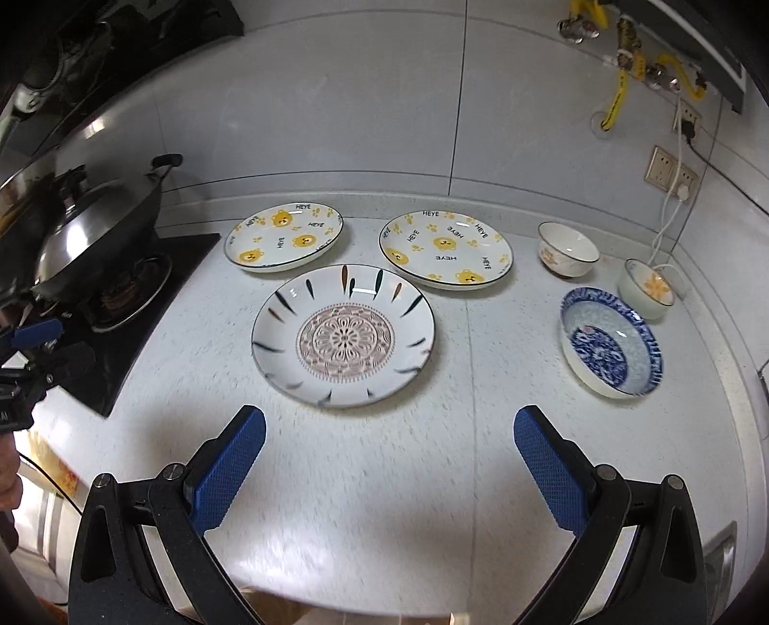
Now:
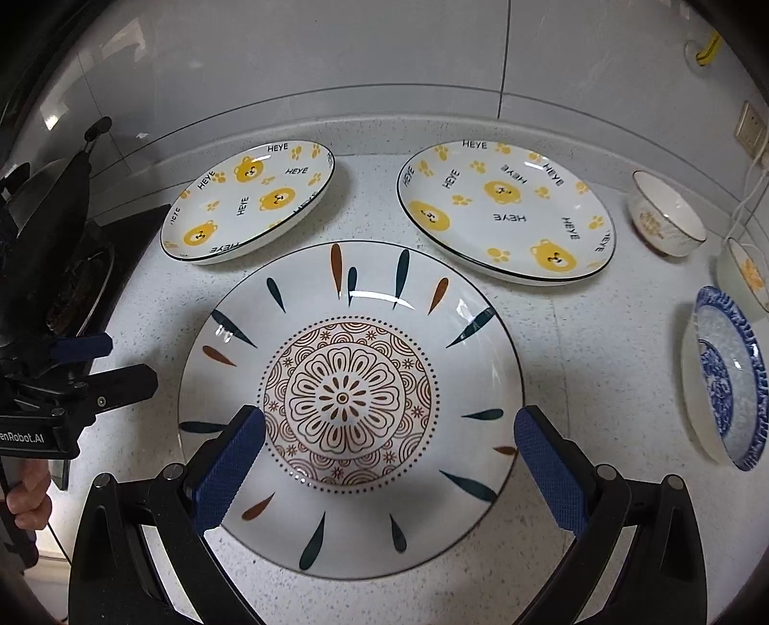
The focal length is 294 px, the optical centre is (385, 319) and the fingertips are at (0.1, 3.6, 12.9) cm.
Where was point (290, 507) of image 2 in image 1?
[312, 385]
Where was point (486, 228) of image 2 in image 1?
[430, 264]
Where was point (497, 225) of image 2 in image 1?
[437, 262]
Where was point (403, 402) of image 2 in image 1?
[376, 340]
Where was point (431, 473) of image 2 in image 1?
[389, 370]
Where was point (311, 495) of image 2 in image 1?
[324, 380]
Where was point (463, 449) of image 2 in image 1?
[405, 359]
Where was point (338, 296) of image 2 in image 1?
[344, 292]
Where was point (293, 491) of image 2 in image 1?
[314, 379]
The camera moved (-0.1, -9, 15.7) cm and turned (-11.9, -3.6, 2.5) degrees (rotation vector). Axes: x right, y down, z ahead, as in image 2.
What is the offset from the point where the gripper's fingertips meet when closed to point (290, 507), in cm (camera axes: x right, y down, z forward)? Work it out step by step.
Match in image 1: (312, 385)
Lens distortion: too large to triangulate
Depth ~ 12.8 cm
Right of the camera ~ -5.1 cm
Down from the camera ~ 10.1 cm
From the fingertips = (right, down, depth) - fingertips = (-5.1, 10.1, 12.8) - (0.1, 3.6, 12.9) = (-5.2, 6.5, -0.1) cm
Would the fingertips close on that exact spot? no
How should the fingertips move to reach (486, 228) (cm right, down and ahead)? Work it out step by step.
Match in image 1: (430, 264)
Lens distortion: too large to triangulate
Depth ~ 22.6 cm
Right of the camera ~ 8.4 cm
Down from the camera ~ -7.6 cm
From the fingertips = (right, down, depth) - fingertips = (8.4, -7.6, 22.6) - (0.1, 3.6, 12.9) = (8.3, -11.2, 9.7) cm
Would the fingertips close on that exact spot? no
